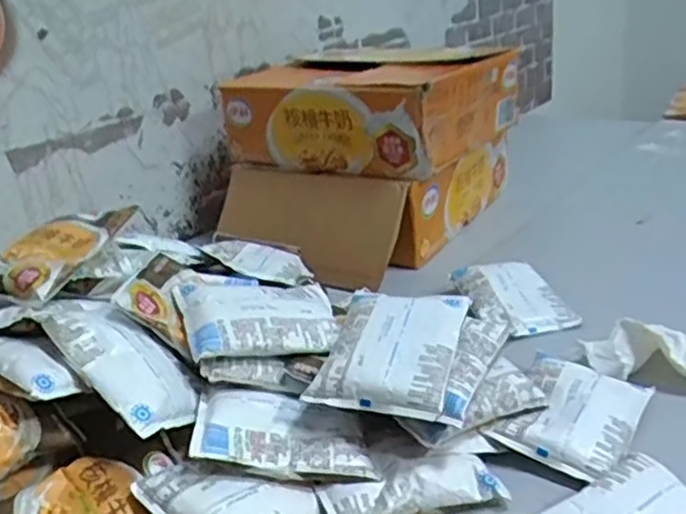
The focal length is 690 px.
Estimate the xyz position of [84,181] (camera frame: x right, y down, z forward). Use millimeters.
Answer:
(-323, -94, 867)

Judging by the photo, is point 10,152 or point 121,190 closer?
point 10,152

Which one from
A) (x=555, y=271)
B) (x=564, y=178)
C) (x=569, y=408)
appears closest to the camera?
(x=569, y=408)

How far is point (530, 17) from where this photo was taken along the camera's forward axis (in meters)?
1.715

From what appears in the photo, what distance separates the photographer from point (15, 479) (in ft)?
1.595

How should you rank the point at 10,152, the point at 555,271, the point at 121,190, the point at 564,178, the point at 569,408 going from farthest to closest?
the point at 555,271 → the point at 564,178 → the point at 121,190 → the point at 10,152 → the point at 569,408

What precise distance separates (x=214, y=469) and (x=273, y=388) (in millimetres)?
80

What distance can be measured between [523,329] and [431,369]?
22.9 cm

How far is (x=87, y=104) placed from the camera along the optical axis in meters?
0.852

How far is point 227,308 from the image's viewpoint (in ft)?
1.771

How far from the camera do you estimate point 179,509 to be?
436mm

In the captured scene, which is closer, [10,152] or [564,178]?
[10,152]

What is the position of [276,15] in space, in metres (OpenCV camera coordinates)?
(-0.105, -0.384, 1.101)

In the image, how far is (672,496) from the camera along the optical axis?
0.433m

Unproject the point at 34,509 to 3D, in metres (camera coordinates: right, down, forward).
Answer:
(-0.201, 0.165, 0.452)

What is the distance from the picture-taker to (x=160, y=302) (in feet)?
1.824

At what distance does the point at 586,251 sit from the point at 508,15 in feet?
2.024

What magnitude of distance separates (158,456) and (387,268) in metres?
0.409

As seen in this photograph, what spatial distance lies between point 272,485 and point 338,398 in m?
0.072

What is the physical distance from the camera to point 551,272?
1480mm

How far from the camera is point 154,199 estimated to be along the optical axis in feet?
3.121

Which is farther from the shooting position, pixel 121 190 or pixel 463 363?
pixel 121 190

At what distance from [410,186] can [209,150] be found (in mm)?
363
